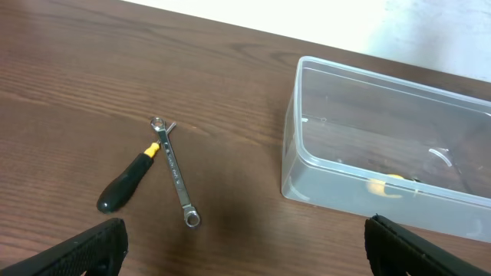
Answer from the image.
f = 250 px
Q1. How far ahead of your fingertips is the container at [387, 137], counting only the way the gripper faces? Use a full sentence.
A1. Ignoring sideways offset, the container is ahead of the fingertips along the gripper's axis by 12.1 inches.

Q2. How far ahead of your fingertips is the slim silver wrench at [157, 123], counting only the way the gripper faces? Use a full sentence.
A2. Ignoring sideways offset, the slim silver wrench is ahead of the fingertips along the gripper's axis by 10.2 inches.

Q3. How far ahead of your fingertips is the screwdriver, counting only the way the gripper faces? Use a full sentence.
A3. Ignoring sideways offset, the screwdriver is ahead of the fingertips along the gripper's axis by 5.6 inches.

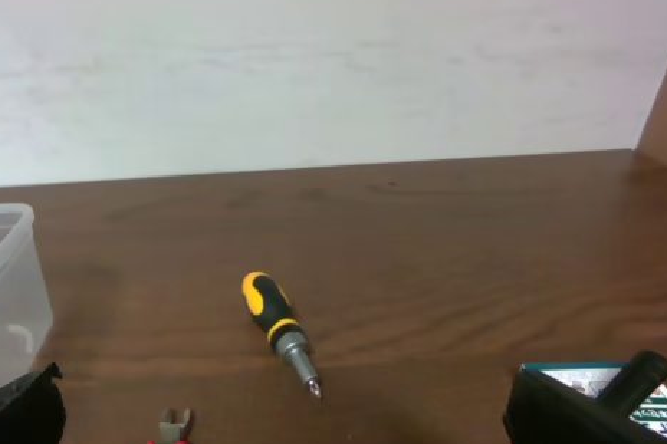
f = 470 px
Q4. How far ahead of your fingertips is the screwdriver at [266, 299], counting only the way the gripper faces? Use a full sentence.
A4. Ignoring sideways offset, the screwdriver is ahead of the fingertips along the gripper's axis by 9.0 inches.

